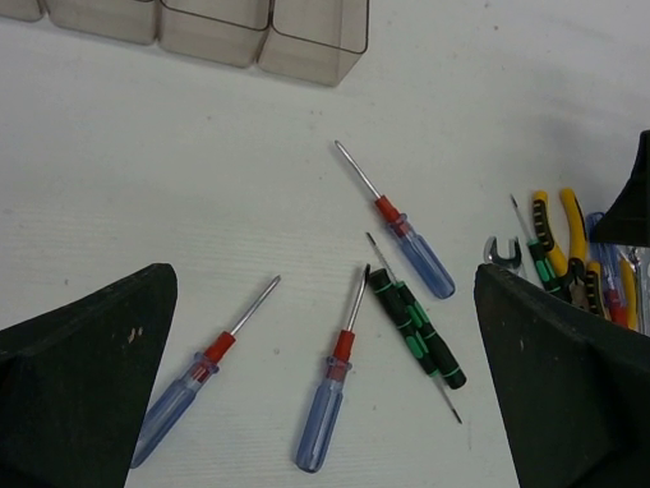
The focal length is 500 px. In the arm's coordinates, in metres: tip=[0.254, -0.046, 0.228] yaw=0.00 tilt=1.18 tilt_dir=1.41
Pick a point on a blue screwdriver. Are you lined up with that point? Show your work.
Blue screwdriver: at (316, 441)
Spot straight below the gripper: (219, 321)
Gap right in the picture ≈ 0.072 m
Gap up in the picture ≈ -0.085 m
Picture right, in the arm's axes = (cos(yaw), sin(yaw)) = (cos(0.00), sin(0.00)) = (1.000, 0.000)
Picture up, in the arm's axes = (-sin(yaw), cos(yaw)) = (0.000, 1.000)
Move = gap right × picture right + gap up × picture up = 0.072 × (1.000, 0.000) + (-0.085) × (0.000, 1.000) = (0.072, -0.085) m
Target = tip + move = (0.254, -0.046) + (0.072, -0.085) = (0.326, -0.131) m
Length of the move = √(0.072² + (-0.085)²) = 0.111 m
Lined up (within 0.02 m)? 0.111 ≥ 0.02, so no
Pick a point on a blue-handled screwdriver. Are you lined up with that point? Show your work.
Blue-handled screwdriver: at (411, 243)
Spot straight below the gripper: (219, 321)
Gap right in the picture ≈ 0.154 m
Gap up in the picture ≈ 0.066 m
Picture right, in the arm's axes = (cos(yaw), sin(yaw)) = (cos(0.00), sin(0.00)) = (1.000, 0.000)
Picture up, in the arm's axes = (-sin(yaw), cos(yaw)) = (0.000, 1.000)
Move = gap right × picture right + gap up × picture up = 0.154 × (1.000, 0.000) + 0.066 × (0.000, 1.000) = (0.154, 0.066) m
Target = tip + move = (0.254, -0.046) + (0.154, 0.066) = (0.408, 0.020) m
Length of the move = √(0.154² + 0.066²) = 0.168 m
Lined up (within 0.02 m)? 0.168 ≥ 0.02, so no
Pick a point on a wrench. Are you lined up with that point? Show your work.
Wrench: at (491, 247)
Spot straight below the gripper: (219, 321)
Gap right in the picture ≈ 0.240 m
Gap up in the picture ≈ 0.071 m
Picture right, in the arm's axes = (cos(yaw), sin(yaw)) = (cos(0.00), sin(0.00)) = (1.000, 0.000)
Picture up, in the arm's axes = (-sin(yaw), cos(yaw)) = (0.000, 1.000)
Move = gap right × picture right + gap up × picture up = 0.240 × (1.000, 0.000) + 0.071 × (0.000, 1.000) = (0.240, 0.071) m
Target = tip + move = (0.254, -0.046) + (0.240, 0.071) = (0.494, 0.025) m
Length of the move = √(0.240² + 0.071²) = 0.250 m
Lined up (within 0.02 m)? 0.250 ≥ 0.02, so no
